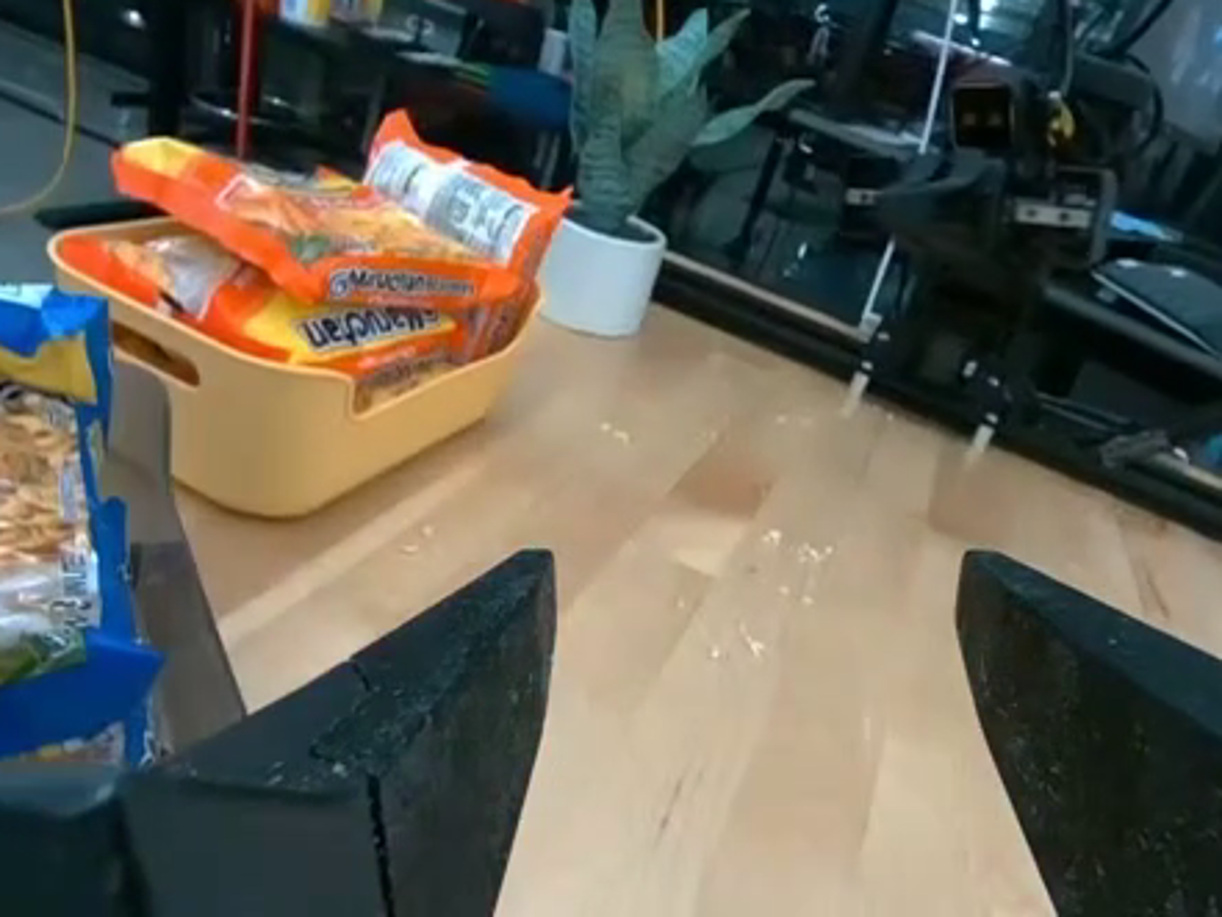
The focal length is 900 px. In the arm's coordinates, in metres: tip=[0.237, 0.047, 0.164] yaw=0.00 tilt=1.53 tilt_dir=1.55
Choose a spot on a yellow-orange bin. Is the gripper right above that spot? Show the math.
Yellow-orange bin: at (303, 405)
Where the gripper would land: below the image
Error right in the image ≈ -0.120 m
Error up in the image ≈ 0.223 m
Image right, in the arm's axes = (cos(yaw), sin(yaw)) = (cos(0.00), sin(0.00)) = (1.000, 0.000)
Image up, in the arm's axes = (-sin(yaw), cos(yaw)) = (0.000, 1.000)
Move = error right · image right + error up · image up = -0.120 · (1.000, 0.000) + 0.223 · (0.000, 1.000) = (-0.120, 0.223) m
Target = tip + move = (0.237, 0.047) + (-0.120, 0.223) = (0.117, 0.270) m
Length of the move = √((-0.120)² + 0.223²) = 0.253 m
Lined up (within 0.02 m)? 0.253 ≥ 0.02, so no
